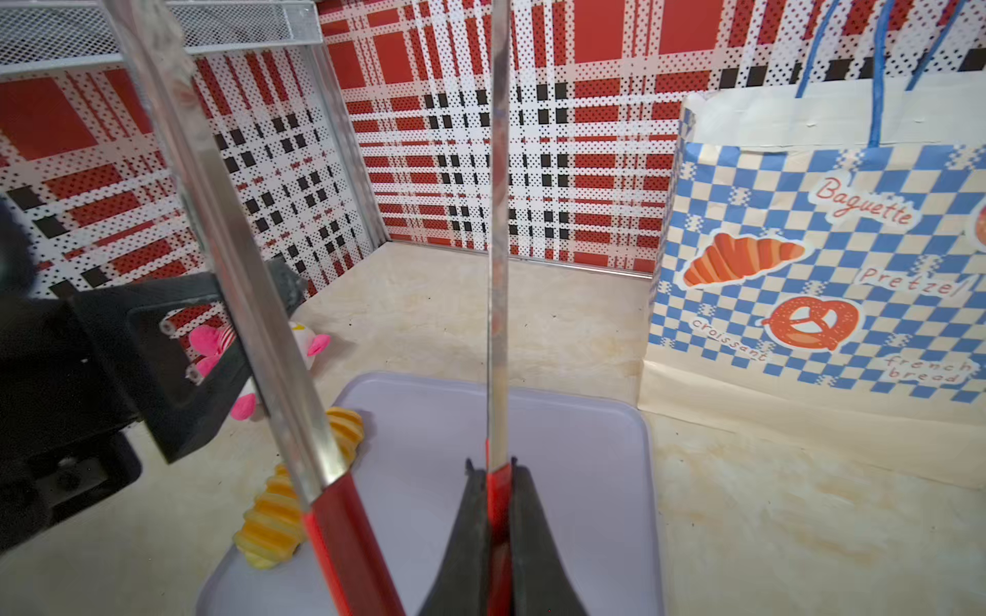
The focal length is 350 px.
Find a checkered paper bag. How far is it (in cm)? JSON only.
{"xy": [819, 319], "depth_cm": 25.5}
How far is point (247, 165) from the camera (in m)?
0.601
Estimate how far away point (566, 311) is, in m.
0.548
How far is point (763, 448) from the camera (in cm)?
34.4
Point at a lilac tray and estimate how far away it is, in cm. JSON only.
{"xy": [580, 441], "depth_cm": 37.1}
